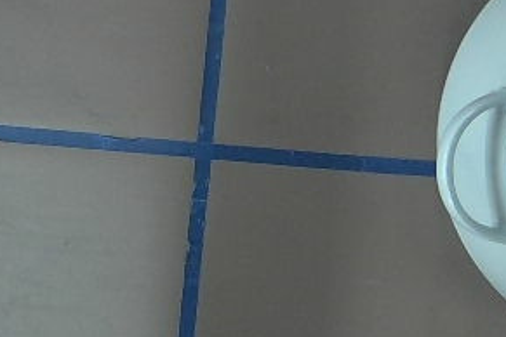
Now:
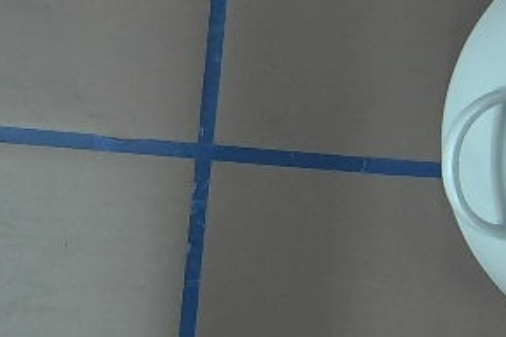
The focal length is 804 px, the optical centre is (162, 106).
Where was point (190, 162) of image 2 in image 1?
[190, 161]
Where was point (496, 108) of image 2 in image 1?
[490, 111]
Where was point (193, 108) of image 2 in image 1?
[192, 108]
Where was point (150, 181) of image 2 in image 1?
[149, 180]
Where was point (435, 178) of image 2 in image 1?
[432, 177]
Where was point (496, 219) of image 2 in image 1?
[491, 222]
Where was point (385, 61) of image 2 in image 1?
[383, 61]
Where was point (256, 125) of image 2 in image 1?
[254, 125]
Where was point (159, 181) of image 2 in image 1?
[157, 180]
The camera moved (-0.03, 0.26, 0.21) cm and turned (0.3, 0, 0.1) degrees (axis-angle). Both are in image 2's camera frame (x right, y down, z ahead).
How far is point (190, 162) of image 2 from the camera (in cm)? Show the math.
Same point in image 1: (190, 161)
Lens distortion: small
Corrected for the turn = (190, 161) rotated by (-0.3, 0, -0.1) degrees = (190, 165)
Disparity in y = 165 − 162 = 3 px, too small to triangulate
Depth by eye ≈ 49.0 cm
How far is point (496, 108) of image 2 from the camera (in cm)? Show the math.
Same point in image 1: (490, 111)
Lens distortion: small
Corrected for the turn = (490, 111) rotated by (-0.3, 0, -0.1) degrees = (490, 115)
Disparity in y = 115 − 108 = 7 px, too small to triangulate
Depth by eye ≈ 39.6 cm
